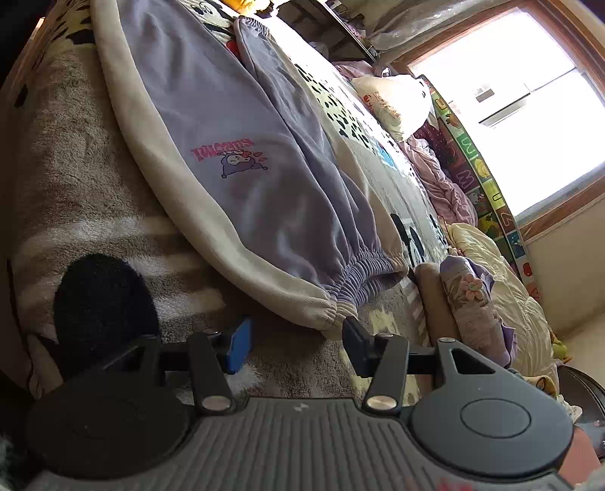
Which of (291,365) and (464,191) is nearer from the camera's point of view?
(291,365)

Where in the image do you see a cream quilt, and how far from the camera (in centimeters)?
(510,287), 78.3 centimeters

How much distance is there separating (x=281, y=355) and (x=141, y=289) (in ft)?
0.281

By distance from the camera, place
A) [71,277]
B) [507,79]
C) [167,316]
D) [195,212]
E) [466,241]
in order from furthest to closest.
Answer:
[507,79] → [466,241] → [195,212] → [167,316] → [71,277]

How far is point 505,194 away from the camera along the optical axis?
1424 mm

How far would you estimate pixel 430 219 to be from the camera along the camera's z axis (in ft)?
2.994

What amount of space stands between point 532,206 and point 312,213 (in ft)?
6.172

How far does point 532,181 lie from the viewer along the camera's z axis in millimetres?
1312

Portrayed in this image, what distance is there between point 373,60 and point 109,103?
2.107 m

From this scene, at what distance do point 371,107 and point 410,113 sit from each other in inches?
7.31

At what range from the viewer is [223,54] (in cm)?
25.4

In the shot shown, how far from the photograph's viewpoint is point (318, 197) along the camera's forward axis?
21.3 cm

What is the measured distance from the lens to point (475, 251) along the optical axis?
0.916 m

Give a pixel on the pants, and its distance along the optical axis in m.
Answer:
(235, 144), 0.212 m

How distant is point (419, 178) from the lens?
1.193 m

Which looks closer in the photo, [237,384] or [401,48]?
[237,384]

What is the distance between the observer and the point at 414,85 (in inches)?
44.10

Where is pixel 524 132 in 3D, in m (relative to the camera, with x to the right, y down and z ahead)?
(1.493, -0.813, 1.277)

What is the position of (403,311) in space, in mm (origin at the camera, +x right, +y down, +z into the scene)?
(131, 71, 334)

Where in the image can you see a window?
[521, 94]
